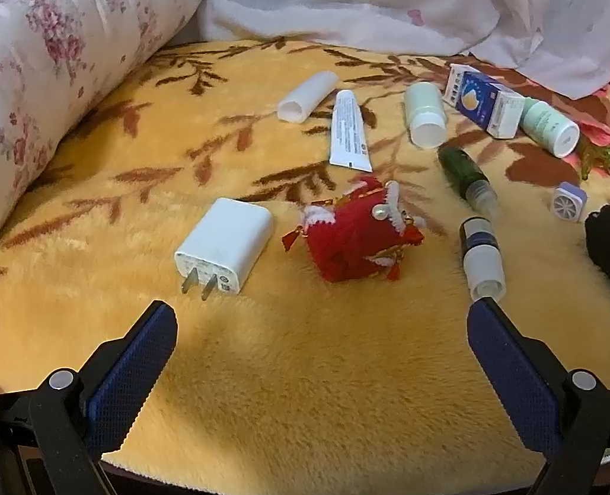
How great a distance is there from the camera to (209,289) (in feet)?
0.62

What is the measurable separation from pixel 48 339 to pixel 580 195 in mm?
394

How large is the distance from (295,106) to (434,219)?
0.18m

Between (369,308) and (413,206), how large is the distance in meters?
0.12

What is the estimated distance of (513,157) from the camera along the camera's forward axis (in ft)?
1.09

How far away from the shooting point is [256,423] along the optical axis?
0.488ft

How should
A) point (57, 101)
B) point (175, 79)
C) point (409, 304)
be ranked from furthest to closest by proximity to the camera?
point (175, 79)
point (57, 101)
point (409, 304)

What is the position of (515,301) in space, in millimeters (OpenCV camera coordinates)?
(113, 32, 173)

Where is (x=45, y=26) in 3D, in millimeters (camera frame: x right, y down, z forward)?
(-231, -180, 212)

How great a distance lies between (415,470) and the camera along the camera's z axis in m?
0.14

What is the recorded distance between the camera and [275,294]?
0.19 m

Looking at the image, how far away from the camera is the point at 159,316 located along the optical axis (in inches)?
4.06

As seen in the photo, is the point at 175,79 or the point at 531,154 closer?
the point at 531,154

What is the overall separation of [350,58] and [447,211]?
0.36 m

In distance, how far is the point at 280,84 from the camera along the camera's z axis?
441 millimetres

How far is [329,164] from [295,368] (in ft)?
0.65

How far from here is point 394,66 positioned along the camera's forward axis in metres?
0.49

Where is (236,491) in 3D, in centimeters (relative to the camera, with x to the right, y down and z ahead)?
(-3.4, 11.7, 14.3)

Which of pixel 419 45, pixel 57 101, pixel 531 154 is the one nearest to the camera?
pixel 57 101

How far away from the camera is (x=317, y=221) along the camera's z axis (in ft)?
0.62

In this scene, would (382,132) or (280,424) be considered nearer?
(280,424)

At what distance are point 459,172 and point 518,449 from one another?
0.22 m

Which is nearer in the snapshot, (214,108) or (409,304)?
(409,304)
